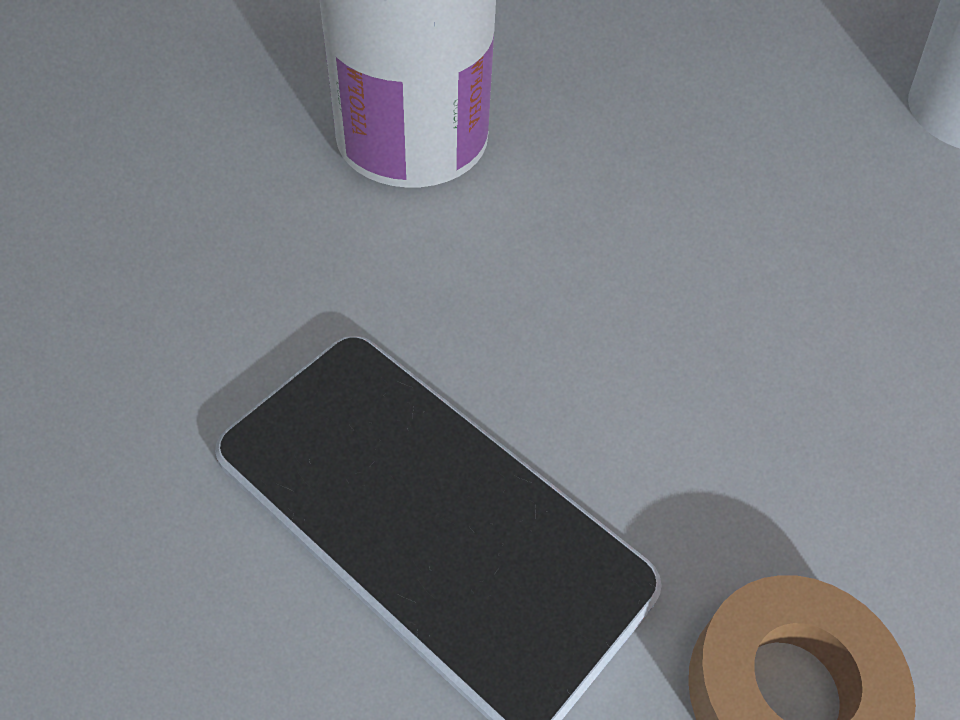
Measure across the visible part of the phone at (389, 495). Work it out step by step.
Real size ≈ 15.0 cm
Endpoints: (267, 396), (603, 668)
Apparent size = √((603 - 267)² + (668 - 396)²) = 432 px
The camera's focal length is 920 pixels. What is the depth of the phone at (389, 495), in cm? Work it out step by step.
Depth = focal length · real size / apparent size = 920 · 15.0 / 432 = 31.9 cm
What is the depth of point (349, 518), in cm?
31.0
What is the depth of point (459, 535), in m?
0.308
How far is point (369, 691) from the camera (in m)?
0.287
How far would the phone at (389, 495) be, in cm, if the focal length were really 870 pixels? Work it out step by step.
Depth = focal length · real size / apparent size = 870 · 15.0 / 432 = 30.2 cm
